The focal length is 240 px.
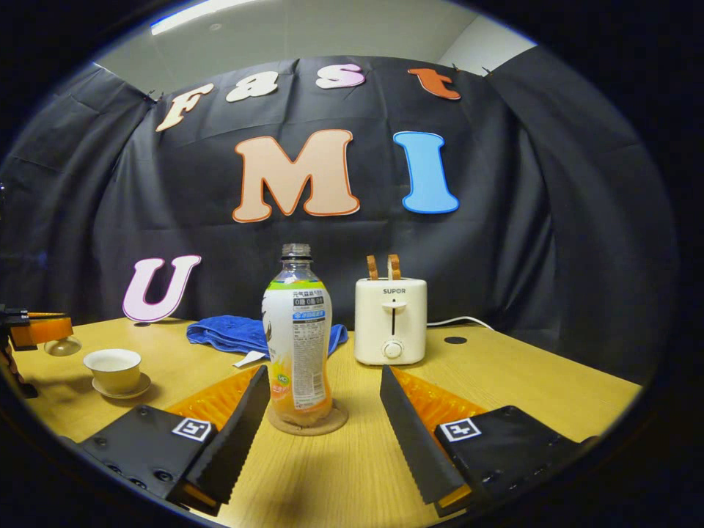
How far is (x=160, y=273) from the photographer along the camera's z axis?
1.915ft

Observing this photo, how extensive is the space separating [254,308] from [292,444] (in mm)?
580

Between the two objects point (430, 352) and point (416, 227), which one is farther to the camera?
point (416, 227)

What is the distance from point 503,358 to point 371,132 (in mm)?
754

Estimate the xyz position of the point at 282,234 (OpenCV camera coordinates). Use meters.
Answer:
(-0.200, -0.099, 0.661)

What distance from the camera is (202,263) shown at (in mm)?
632

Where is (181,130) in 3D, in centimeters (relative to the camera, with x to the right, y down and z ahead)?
(-59.7, -56.1, 55.3)

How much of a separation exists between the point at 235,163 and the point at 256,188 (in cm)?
13.6

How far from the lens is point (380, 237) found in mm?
647

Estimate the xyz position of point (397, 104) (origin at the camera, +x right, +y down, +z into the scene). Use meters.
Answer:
(0.172, -0.622, 0.630)

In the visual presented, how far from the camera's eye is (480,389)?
0.256m

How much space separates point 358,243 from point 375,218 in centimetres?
9.4

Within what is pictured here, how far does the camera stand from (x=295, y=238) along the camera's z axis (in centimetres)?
65.8

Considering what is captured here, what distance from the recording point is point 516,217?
63.6 centimetres

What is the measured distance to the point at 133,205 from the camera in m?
0.523

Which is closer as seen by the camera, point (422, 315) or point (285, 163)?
point (422, 315)

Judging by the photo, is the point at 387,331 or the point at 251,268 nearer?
the point at 387,331

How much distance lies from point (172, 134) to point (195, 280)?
624mm

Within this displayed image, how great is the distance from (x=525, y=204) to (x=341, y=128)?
0.672m

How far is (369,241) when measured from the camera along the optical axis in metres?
0.648

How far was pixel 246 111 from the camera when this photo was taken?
62.5 centimetres
